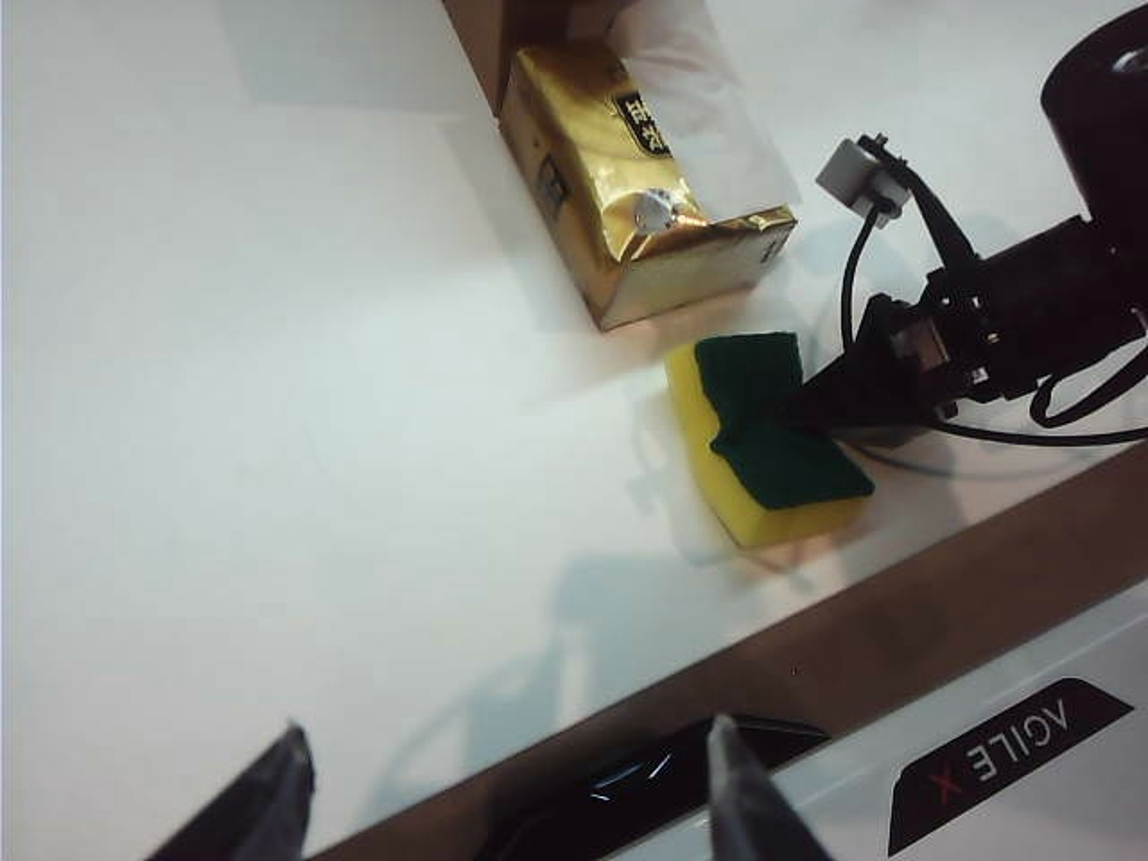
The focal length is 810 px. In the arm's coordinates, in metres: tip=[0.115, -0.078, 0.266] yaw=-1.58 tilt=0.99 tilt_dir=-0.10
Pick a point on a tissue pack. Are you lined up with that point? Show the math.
Tissue pack: at (628, 200)
Spot straight below the gripper: (470, 824)
Gap right in the picture ≈ 0.049 m
Gap up in the picture ≈ 0.260 m
Picture right, in the arm's axes = (cos(yaw), sin(yaw)) = (cos(-1.58), sin(-1.58)) = (-0.009, -1.000)
Picture up, in the arm's axes = (-sin(yaw), cos(yaw)) = (1.000, -0.009)
Move = gap right * picture right + gap up * picture up = 0.049 * (-0.009, -1.000) + 0.260 * (1.000, -0.009) = (0.260, -0.051) m
Target = tip + move = (0.115, -0.078) + (0.260, -0.051) = (0.375, -0.129) m
Length of the move = sqrt(0.260^2 + (-0.051)^2) = 0.265 m
Lined up (within 0.02 m)? 0.265 >= 0.02, so no
